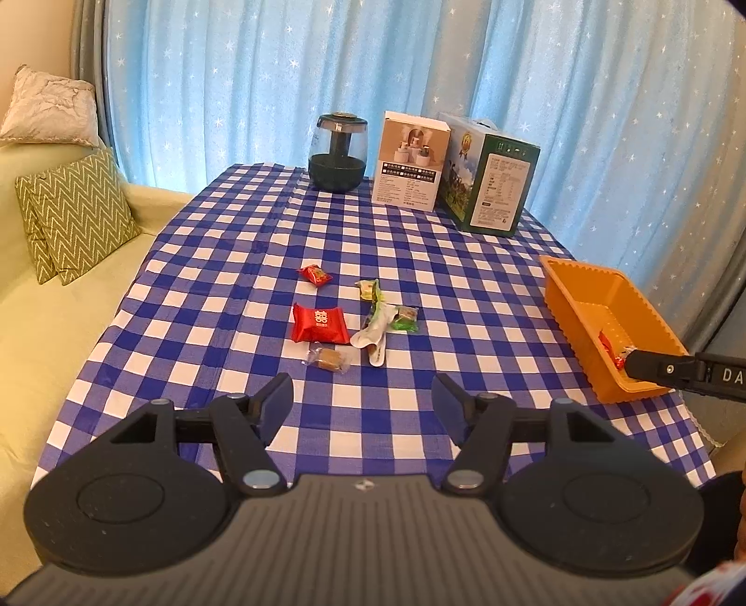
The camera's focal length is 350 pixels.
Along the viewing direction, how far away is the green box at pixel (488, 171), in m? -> The camera is 0.591m from the green box at pixel (488, 171).
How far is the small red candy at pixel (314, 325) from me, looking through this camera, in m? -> Close to 0.368m.
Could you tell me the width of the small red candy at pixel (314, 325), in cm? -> roughly 3.6cm
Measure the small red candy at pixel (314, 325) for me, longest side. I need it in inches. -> Roughly 2.3in at its longest.
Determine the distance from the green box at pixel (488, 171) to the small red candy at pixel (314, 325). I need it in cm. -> They're about 44.7cm apart.
